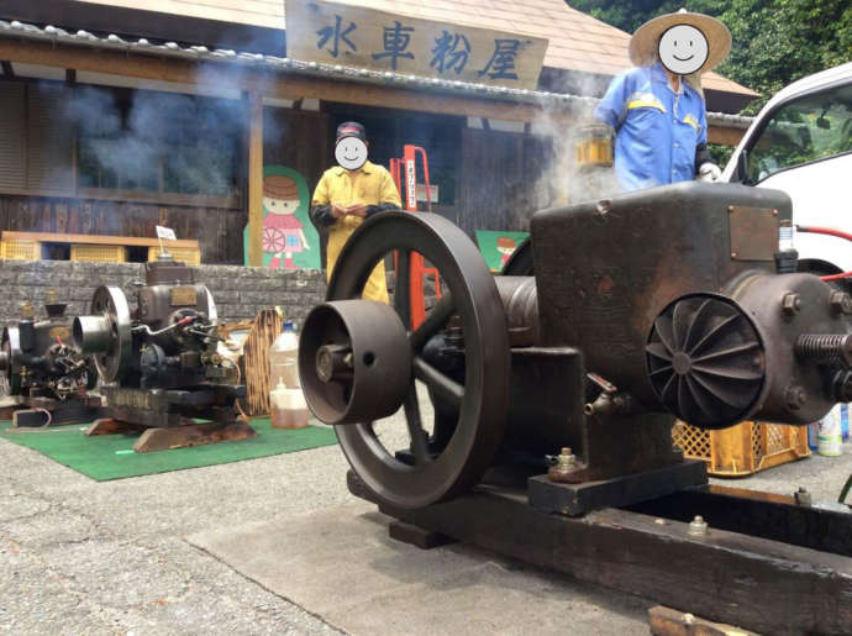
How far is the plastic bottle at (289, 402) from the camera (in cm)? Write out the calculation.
Edges: (281, 381), (281, 428)
True size ~ 30.1 cm
Size in pixels = 428 - 381 = 47 px
Focal length ~ 750 px
Depth = focal length * true size / size in pixels = 750 * 30.1 / 47 = 480.3 cm
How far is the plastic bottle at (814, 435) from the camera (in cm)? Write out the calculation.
Edges: (814, 423), (812, 451)
True size ~ 14.5 cm
Size in pixels = sqrt((814 - 812)**2 + (451 - 423)**2) = 28 px
Depth = focal length * true size / size in pixels = 750 * 14.5 / 28 = 388.4 cm
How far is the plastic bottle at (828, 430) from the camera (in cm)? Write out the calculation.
Edges: (833, 406), (836, 456)
True size ~ 25.0 cm
Size in pixels = sqrt((836 - 833)**2 + (456 - 406)**2) = 50 px
Depth = focal length * true size / size in pixels = 750 * 25.0 / 50 = 375.0 cm
